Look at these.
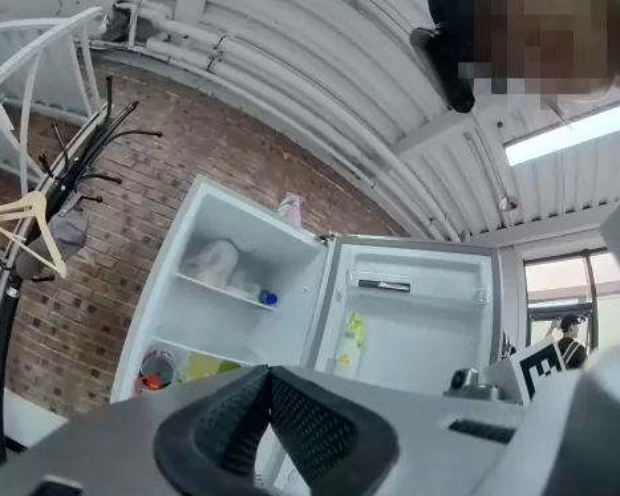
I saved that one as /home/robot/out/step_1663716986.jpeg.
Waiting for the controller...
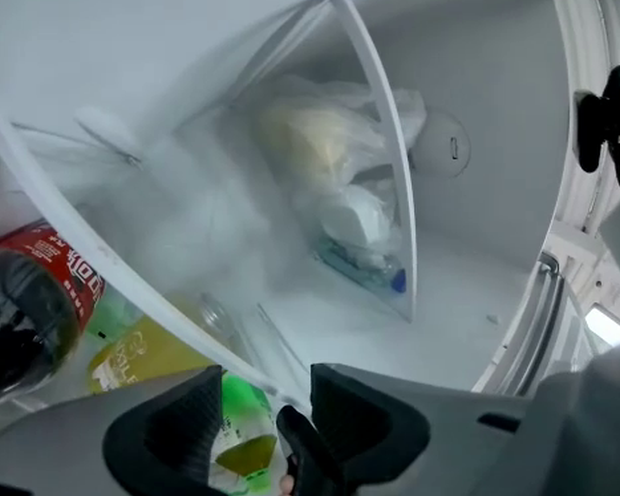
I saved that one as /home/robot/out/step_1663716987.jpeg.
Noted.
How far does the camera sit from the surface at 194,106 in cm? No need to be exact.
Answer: 22
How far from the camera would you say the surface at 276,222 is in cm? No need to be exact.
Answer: 43
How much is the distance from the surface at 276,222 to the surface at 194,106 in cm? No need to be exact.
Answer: 27
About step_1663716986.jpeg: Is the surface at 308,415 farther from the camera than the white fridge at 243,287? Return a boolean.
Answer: false
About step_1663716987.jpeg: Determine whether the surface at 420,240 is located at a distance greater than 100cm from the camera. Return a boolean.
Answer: false
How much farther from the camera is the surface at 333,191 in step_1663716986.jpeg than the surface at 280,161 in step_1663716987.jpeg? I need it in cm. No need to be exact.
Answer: 138
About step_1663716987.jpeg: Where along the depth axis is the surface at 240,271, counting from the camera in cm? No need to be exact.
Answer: 41
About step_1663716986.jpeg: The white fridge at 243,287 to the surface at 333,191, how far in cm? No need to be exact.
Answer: 127
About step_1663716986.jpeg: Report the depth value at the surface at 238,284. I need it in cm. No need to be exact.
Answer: 71
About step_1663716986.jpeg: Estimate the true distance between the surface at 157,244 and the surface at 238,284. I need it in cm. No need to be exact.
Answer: 53
